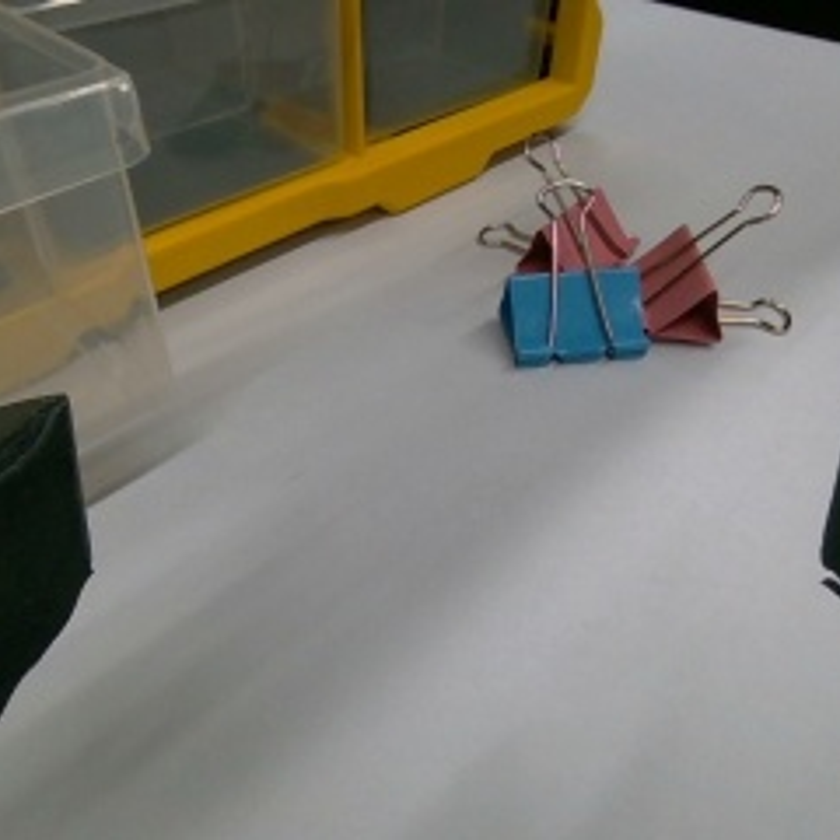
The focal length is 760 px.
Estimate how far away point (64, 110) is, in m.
0.126
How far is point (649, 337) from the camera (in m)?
0.244
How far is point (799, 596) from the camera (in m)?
0.175
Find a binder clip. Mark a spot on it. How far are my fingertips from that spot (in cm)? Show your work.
Where the fingertips would meet: at (470, 434), depth ~ 11.2 cm
Binder clip: at (568, 306), depth ~ 23.6 cm
Forward = object depth - fingertip depth = 23.6 - 11.2 = 12.4 cm
Right of the fingertips ~ 4.2 cm
Down from the fingertips ~ -3.8 cm
Distance = sqrt(forward**2 + right**2 + down**2) = sqrt(12.4**2 + 4.2**2 + (-3.8)**2) = 13.6 cm
